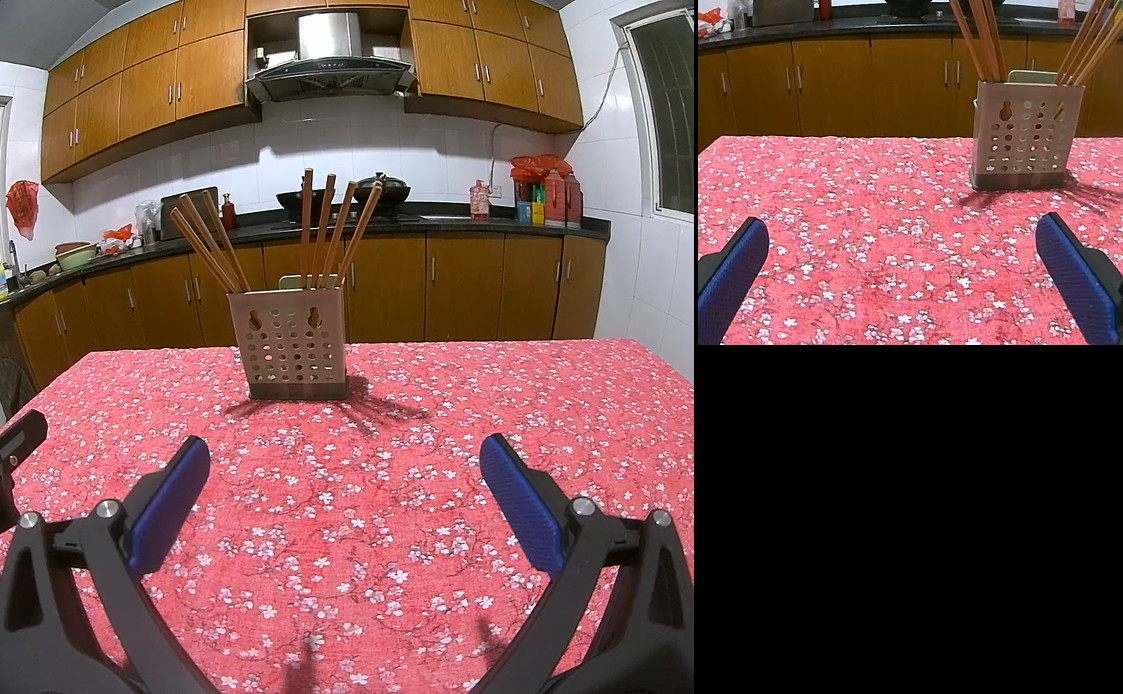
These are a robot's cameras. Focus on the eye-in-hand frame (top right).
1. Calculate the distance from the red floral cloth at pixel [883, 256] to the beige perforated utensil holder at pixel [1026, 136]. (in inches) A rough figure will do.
9 in
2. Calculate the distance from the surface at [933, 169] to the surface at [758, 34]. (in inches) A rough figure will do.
52 in
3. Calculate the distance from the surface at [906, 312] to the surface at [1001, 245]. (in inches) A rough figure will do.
5 in
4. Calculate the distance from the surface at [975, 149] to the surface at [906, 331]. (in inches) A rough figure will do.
9 in
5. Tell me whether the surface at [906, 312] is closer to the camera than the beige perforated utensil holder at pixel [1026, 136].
Yes
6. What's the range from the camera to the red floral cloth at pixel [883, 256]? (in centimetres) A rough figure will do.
31 cm
